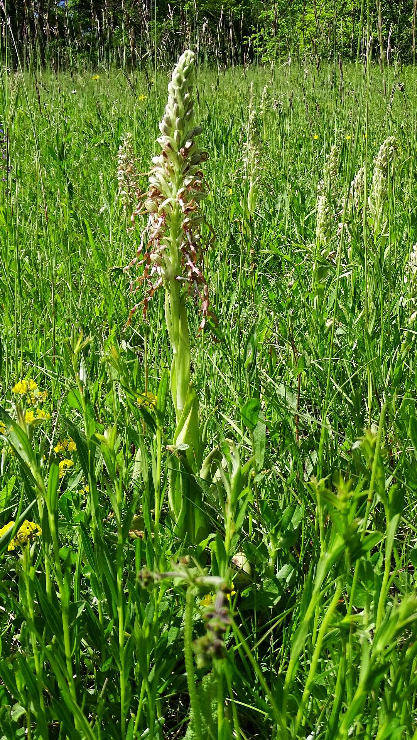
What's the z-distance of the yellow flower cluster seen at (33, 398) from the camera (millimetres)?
990
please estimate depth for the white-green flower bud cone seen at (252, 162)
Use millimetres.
1638
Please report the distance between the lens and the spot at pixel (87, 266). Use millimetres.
1407
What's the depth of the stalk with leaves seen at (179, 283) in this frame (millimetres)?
874
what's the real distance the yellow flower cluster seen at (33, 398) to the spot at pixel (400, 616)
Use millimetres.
576
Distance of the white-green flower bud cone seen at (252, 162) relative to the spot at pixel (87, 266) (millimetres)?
450
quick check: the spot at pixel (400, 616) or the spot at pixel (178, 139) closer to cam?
spot at pixel (400, 616)
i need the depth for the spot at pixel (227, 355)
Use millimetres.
1091
